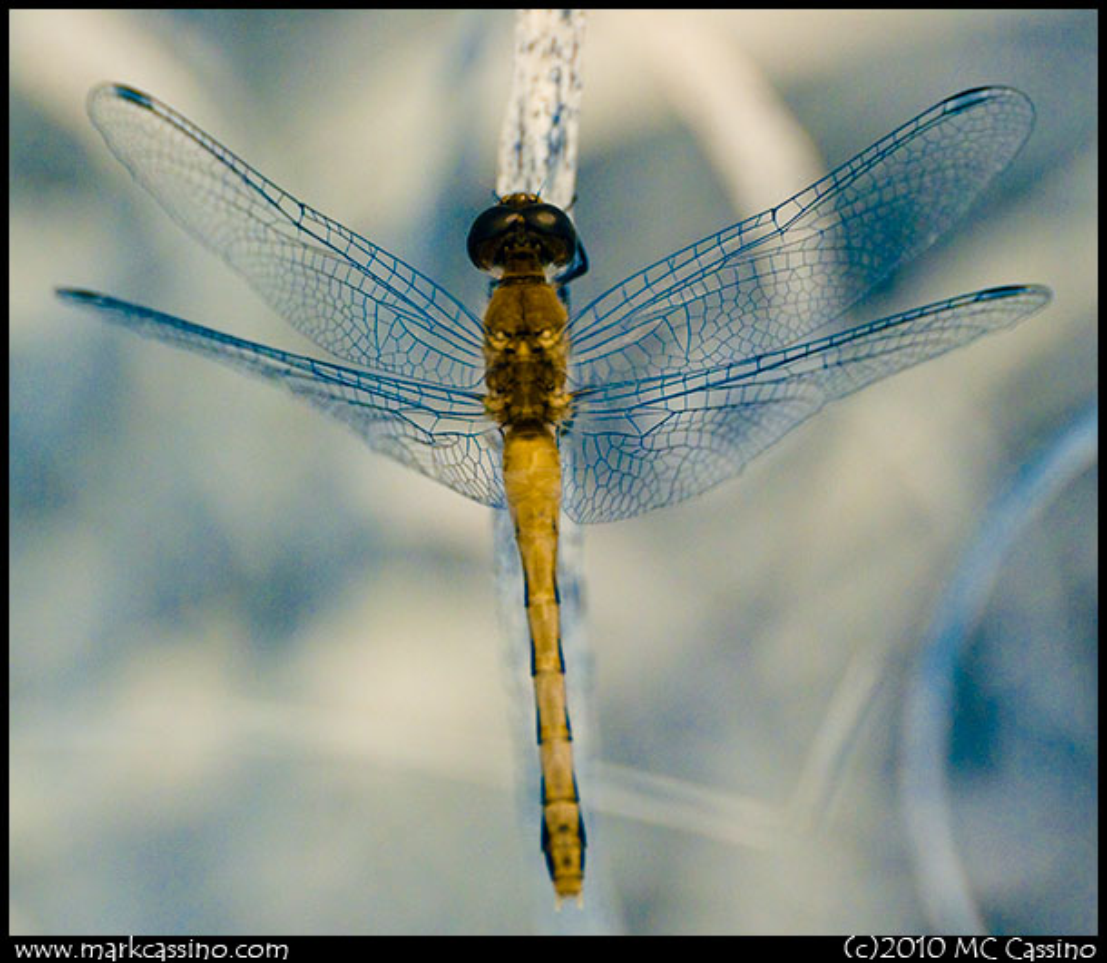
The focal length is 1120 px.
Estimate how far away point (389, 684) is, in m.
0.080
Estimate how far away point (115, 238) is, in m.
0.079
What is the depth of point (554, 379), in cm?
5.6
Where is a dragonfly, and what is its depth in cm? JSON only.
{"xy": [588, 367], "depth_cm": 5.8}
